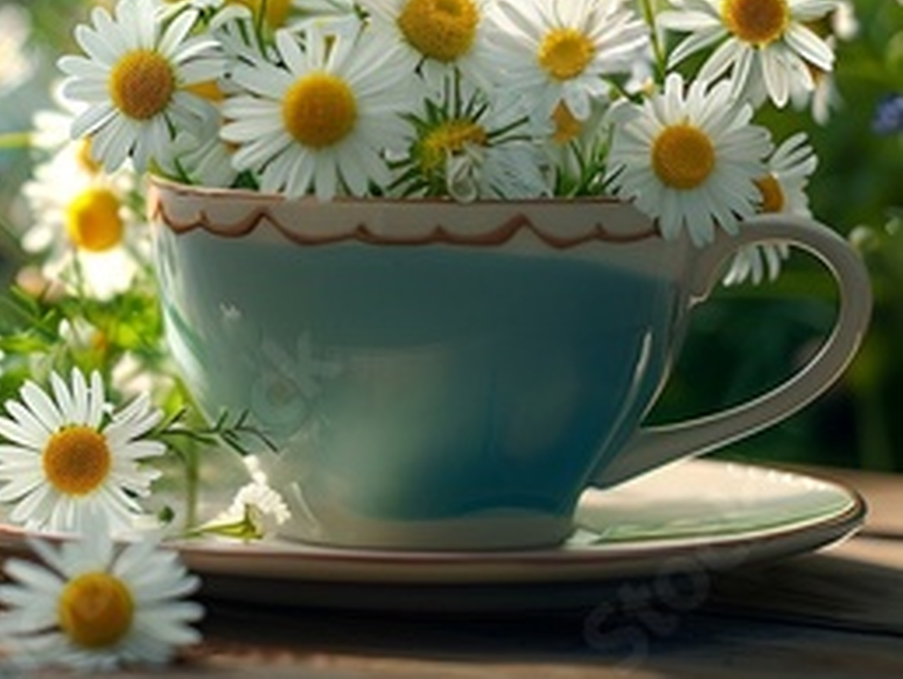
1. Ignore everything else; how wide is the daisy flower located at <320, 113>, in m? Answer in a sentence.
The daisy flower located at <320, 113> has a width of 0.031 metres.
2. Figure out the length of the cup handle located at <785, 393>. Give it in m. Answer in a sentence.
Measured end to end, the cup handle located at <785, 393> is approximately 0.055 metres.
3. Please tell me how long the teacup located at <453, 355> is. Give it in m. Answer in a sentence.
The span of the teacup located at <453, 355> along its longest direction is 0.106 metres.
